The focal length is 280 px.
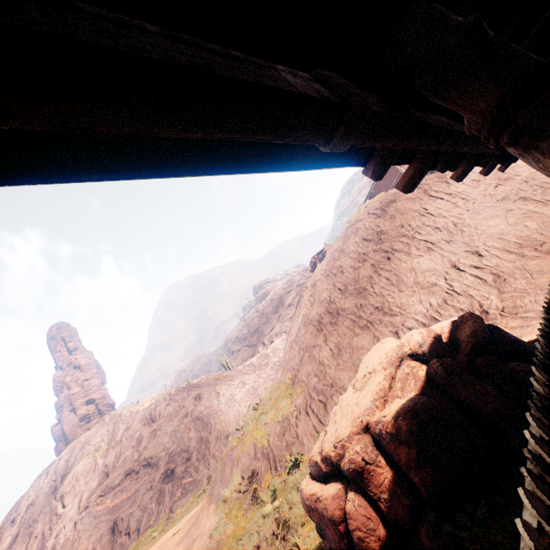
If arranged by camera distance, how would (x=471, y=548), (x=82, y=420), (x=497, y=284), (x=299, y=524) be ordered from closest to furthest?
(x=471, y=548) → (x=299, y=524) → (x=497, y=284) → (x=82, y=420)

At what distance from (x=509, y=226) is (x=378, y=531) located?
36.8 ft

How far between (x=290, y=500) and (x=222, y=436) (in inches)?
784

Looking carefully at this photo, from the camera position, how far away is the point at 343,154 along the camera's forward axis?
1.85m

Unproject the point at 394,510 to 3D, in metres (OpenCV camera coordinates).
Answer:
(1.62, 3.21, 3.74)

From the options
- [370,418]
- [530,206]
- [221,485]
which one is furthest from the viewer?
[221,485]

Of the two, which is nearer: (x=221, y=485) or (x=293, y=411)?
(x=293, y=411)

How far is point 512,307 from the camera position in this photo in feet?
28.1

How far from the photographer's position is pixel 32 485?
123 ft

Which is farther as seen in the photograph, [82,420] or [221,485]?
[82,420]

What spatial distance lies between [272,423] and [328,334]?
503 cm

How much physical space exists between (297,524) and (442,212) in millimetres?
12648

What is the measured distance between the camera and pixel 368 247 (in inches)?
594

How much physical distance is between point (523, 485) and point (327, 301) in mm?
12900

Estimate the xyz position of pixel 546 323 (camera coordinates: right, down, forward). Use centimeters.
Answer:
(453, 81, 458)

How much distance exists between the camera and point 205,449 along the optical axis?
941 inches

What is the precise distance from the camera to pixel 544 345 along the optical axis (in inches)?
163

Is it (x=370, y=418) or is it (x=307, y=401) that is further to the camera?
(x=307, y=401)

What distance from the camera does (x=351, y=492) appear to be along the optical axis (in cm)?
406

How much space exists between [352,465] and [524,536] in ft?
8.03

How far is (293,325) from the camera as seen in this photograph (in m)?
22.3

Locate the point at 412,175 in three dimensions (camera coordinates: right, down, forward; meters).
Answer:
(1.37, -0.99, 2.74)

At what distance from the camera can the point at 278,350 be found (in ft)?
144
